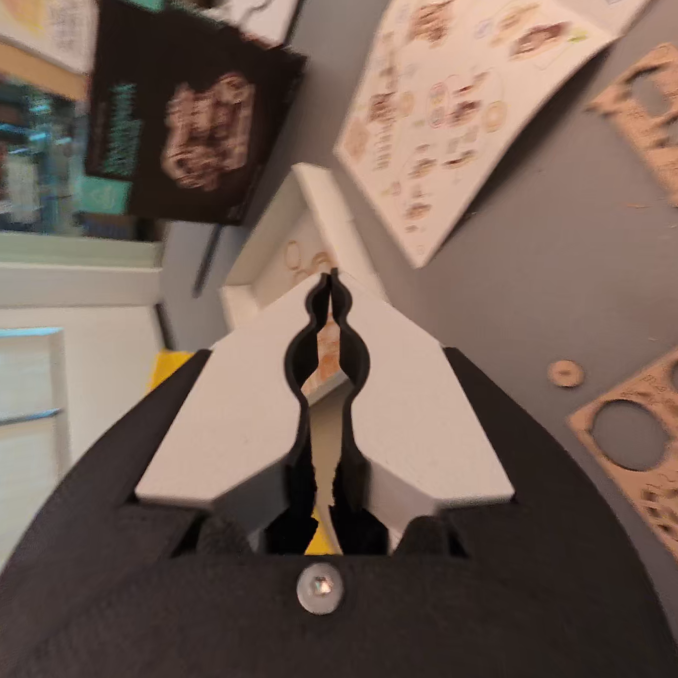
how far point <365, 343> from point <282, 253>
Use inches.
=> 12.8 inches
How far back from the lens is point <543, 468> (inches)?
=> It's about 2.8 inches away.
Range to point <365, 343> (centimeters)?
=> The depth is 9.8 centimeters.
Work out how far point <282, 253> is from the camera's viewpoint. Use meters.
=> Roughly 0.403 meters from the viewpoint.
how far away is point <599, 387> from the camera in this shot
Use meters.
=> 0.192 meters, roughly.
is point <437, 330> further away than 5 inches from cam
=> Yes
